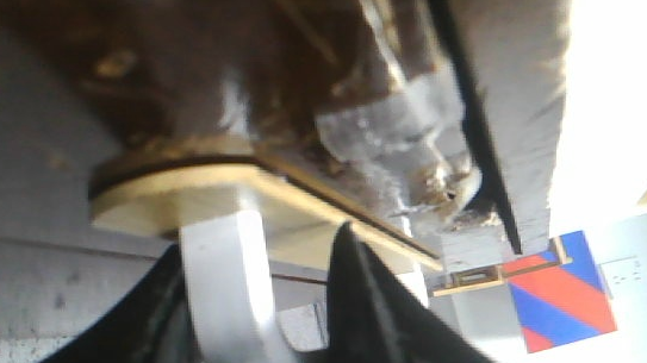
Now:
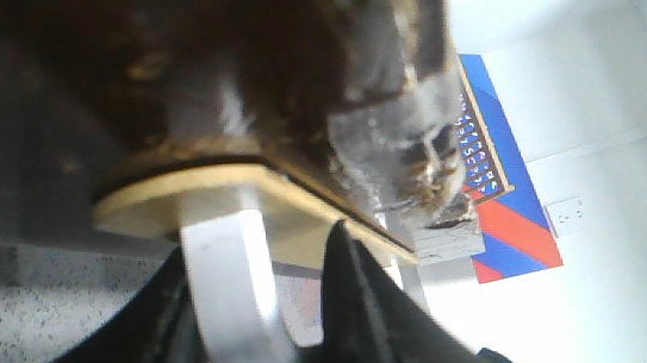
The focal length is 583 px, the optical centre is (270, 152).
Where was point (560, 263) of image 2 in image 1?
[614, 328]
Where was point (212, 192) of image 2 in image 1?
moved
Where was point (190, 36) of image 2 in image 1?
moved
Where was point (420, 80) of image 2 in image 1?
moved
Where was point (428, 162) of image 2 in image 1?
moved
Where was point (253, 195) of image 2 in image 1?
moved
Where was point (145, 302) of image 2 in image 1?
on the gripper
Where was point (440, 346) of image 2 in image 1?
on the gripper
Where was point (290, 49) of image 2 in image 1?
moved
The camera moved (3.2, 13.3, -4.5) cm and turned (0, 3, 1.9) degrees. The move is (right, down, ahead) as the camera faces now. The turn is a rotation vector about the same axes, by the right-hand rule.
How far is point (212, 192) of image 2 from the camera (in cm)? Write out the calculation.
Same point in image 1: it moved, so can't triangulate
Depth ≈ 9.1 cm
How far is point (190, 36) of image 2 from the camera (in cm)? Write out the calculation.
Same point in image 1: it moved, so can't triangulate
Depth ≈ 6.4 cm
